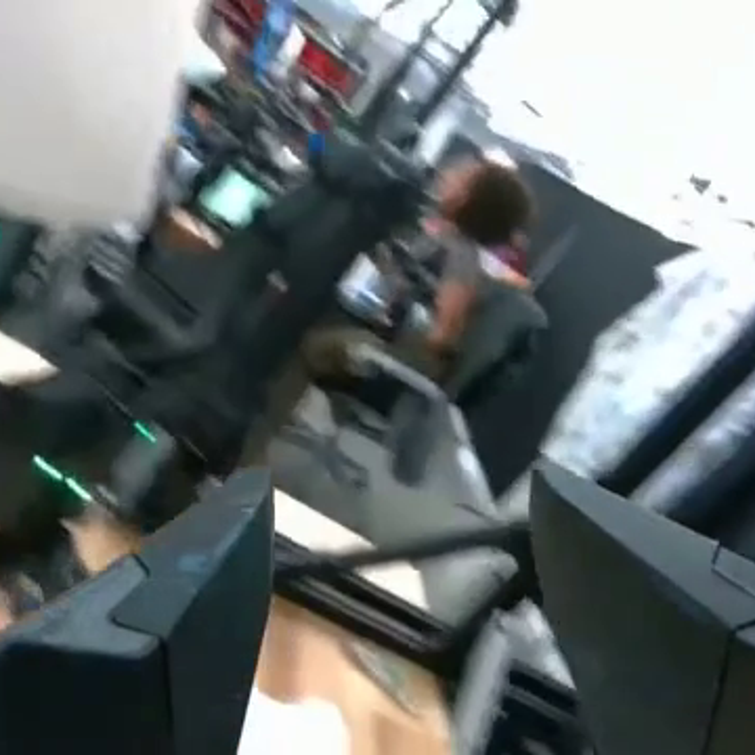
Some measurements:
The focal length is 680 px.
Which way should I jog the tool to line it up with the lamp at (3, 97), left or right?
A) left
B) right
A

tcp to the lamp at (3, 97) along the approach axis, how far
A) 545 mm
B) 280 mm
B

Up or down, and how much, to bring the fingers in line with the lamp at (3, 97) in the wrist camera picture?
A) 75 mm up
B) 75 mm down
A

